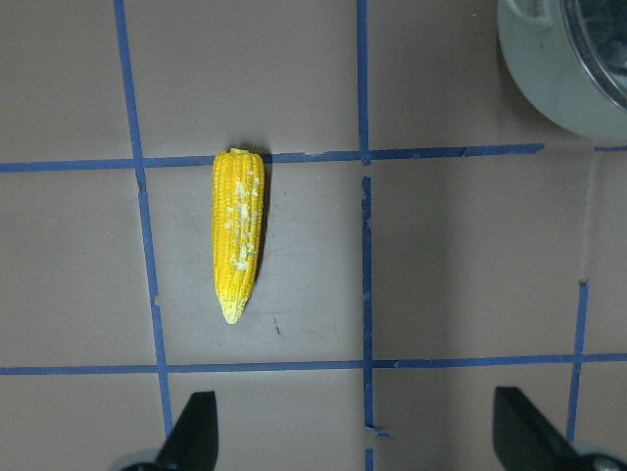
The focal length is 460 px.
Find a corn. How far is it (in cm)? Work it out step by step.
Pixel: (238, 169)
Opposite edges: (233, 323), (239, 150)
Span in pixels = sqrt((239 - 233)^2 + (323 - 150)^2) = 173 px
Actual span: about 17.4 cm
Depth = focal length * actual span / span in pixels = 460 * 17.4 / 173 = 46.3 cm
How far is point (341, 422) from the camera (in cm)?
53.8
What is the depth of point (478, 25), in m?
0.438
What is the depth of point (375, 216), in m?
0.483
